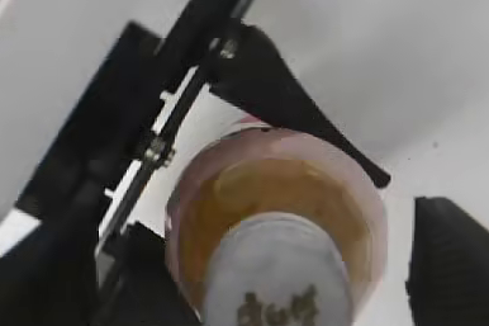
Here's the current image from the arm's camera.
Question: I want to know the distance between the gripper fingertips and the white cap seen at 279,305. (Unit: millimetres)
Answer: approximately 15 millimetres

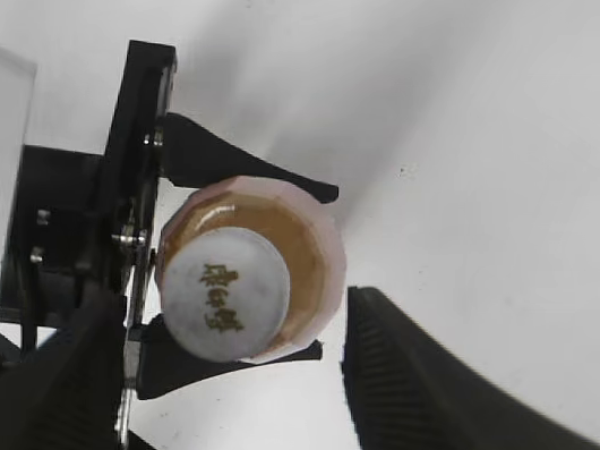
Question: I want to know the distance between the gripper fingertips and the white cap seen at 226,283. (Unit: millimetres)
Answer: approximately 12 millimetres

